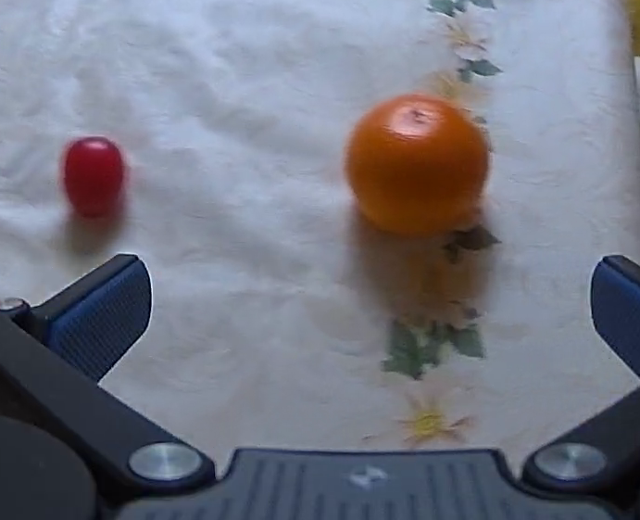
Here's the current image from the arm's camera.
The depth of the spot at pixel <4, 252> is 10.8 inches.
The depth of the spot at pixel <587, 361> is 9.2 inches.
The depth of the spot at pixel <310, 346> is 10.0 inches.
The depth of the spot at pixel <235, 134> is 11.9 inches.
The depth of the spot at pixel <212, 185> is 11.4 inches.
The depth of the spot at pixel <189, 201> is 11.3 inches.
